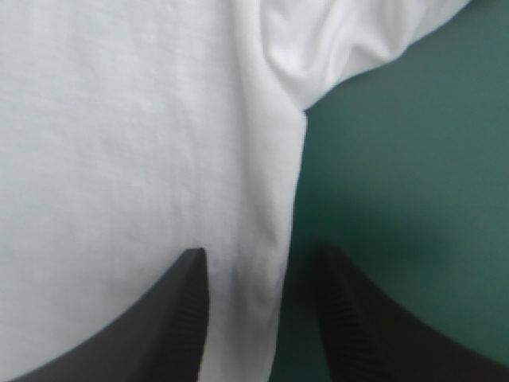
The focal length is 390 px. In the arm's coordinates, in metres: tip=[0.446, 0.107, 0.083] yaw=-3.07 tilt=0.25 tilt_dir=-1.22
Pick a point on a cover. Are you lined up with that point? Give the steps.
Cover: at (266, 171)
Spot straight below the gripper: (258, 275)
Error right in the image ≈ 0.001 m
Error up in the image ≈ 0.033 m
Image right, in the arm's axes = (cos(yaw), sin(yaw)) = (cos(-3.07), sin(-3.07)) = (-0.997, -0.072)
Image up, in the arm's axes = (-sin(yaw), cos(yaw)) = (0.072, -0.997)
Move = error right * image right + error up * image up = 0.001 * (-0.997, -0.072) + 0.033 * (0.072, -0.997) = (0.001, -0.033) m
Target = tip + move = (0.446, 0.107) + (0.001, -0.033) = (0.447, 0.074) m
Length of the move = sqrt(0.001^2 + (-0.033)^2) = 0.033 m
Lined up (within 0.02 m)? 0.033 >= 0.02, so no
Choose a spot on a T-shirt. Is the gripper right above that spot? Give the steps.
T-shirt: at (119, 142)
Spot straight below the gripper: (258, 275)
Error right in the image ≈ -0.042 m
Error up in the image ≈ 0.041 m
Image right, in the arm's axes = (cos(yaw), sin(yaw)) = (cos(-3.07), sin(-3.07)) = (-0.997, -0.072)
Image up, in the arm's axes = (-sin(yaw), cos(yaw)) = (0.072, -0.997)
Move = error right * image right + error up * image up = -0.042 * (-0.997, -0.072) + 0.041 * (0.072, -0.997) = (0.045, -0.038) m
Target = tip + move = (0.446, 0.107) + (0.045, -0.038) = (0.491, 0.069) m
Length of the move = sqrt(0.045^2 + (-0.038)^2) = 0.059 m
Lined up (within 0.02 m)? 0.059 >= 0.02, so no
